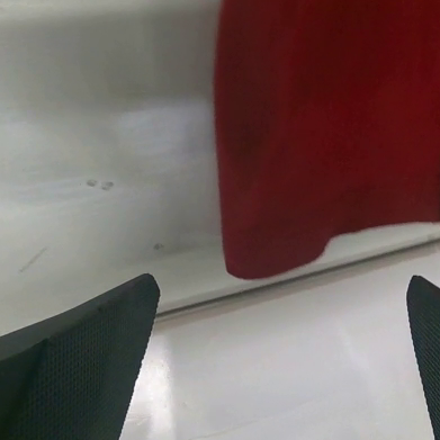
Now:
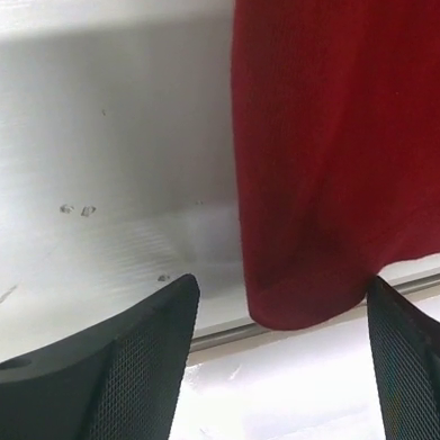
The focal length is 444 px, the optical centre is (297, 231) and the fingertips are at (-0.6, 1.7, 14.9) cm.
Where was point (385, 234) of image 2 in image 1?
[326, 210]
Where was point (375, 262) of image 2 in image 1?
[321, 235]
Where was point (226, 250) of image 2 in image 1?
[211, 222]
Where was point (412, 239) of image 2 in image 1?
[349, 215]
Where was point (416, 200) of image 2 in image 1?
[351, 179]
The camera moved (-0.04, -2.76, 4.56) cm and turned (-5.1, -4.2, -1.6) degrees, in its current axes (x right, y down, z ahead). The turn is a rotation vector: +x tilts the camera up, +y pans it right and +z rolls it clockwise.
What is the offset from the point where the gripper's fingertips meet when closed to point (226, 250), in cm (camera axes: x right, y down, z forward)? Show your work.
Same point in image 1: (211, 222)
Lens distortion: small
Corrected for the turn = (211, 222) rotated by (5.1, 4.2, 1.6) degrees = (245, 181)
Shift in y = 181 - 250 = -69 px
Pixels from centre = 181 - 231 = -50 px
Depth = (focal length * move down - pixels from centre * move ahead) / shift = (444 * (-2.76) - (-50) * 4.56) / (-69) = (-1225.44 - (-228)) / (-69) = -997.44 / (-69) = 14.5 cm
Right of the camera = (x - centre x) * depth / focal length = (226 - 297) * 14.5 / 444 = -2.3 cm
Down from the camera = (y - centre y) * depth / focal length = (250 - 231) * 14.5 / 444 = 0.6 cm
Offset = (right, down, depth) - fingertips = (-2.3, 0.6, 14.5) - (-0.6, 1.7, 14.9) = (-1.7, -1.1, -0.4) cm
Between the fingers? maybe
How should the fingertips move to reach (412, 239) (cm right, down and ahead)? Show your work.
Same point in image 1: (349, 215)
Lens distortion: small
Corrected for the turn = (349, 215) rotated by (5.1, 4.2, 1.6) degrees = (384, 177)
Shift in y = 177 - 239 = -62 px
Pixels from centre = 177 - 231 = -54 px
Depth = (focal length * move down - pixels from centre * move ahead) / shift = (444 * (-2.76) - (-54) * 4.56) / (-62) = (-1225.44 - (-246.24)) / (-62) = -979.2 / (-62) = 15.8 cm
Right of the camera = (x - centre x) * depth / focal length = (412 - 297) * 15.8 / 444 = 4.1 cm
Down from the camera = (y - centre y) * depth / focal length = (239 - 231) * 15.8 / 444 = 0.3 cm
Offset = (right, down, depth) - fingertips = (4.1, 0.3, 15.8) - (-0.6, 1.7, 14.9) = (4.7, -1.4, 0.9) cm
Between the fingers? no
